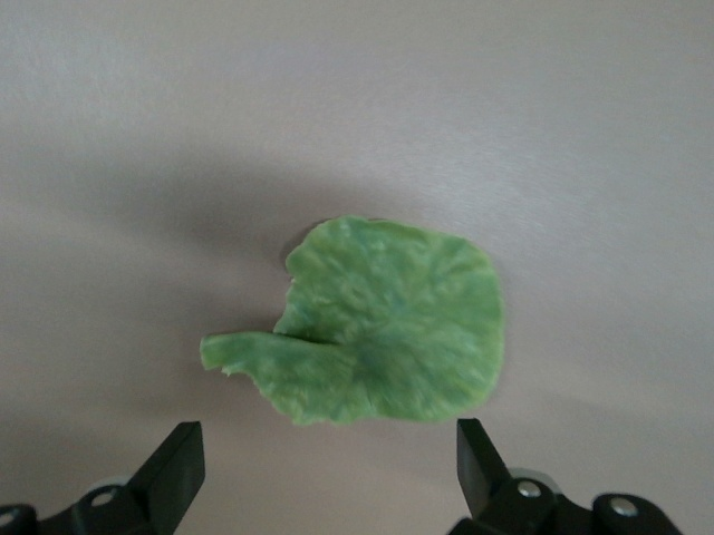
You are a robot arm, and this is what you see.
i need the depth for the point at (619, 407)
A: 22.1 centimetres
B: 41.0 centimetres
A
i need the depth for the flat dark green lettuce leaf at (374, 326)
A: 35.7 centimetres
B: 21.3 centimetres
B
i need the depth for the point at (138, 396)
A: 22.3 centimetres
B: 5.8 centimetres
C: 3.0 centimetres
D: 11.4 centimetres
A
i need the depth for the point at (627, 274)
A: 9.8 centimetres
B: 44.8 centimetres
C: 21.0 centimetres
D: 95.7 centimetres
C
